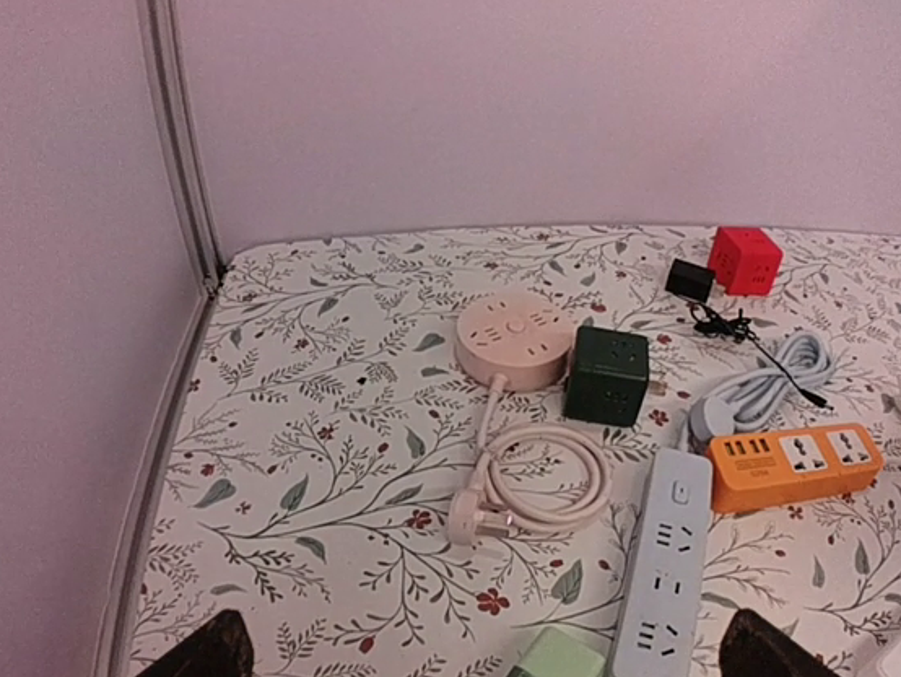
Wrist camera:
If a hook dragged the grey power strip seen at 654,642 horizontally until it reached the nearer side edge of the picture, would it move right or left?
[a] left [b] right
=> [b]
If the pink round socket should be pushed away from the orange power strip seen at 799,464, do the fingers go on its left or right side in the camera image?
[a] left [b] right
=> [b]
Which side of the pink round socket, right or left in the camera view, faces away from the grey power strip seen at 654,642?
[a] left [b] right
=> [a]
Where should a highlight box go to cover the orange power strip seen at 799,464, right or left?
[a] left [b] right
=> [b]
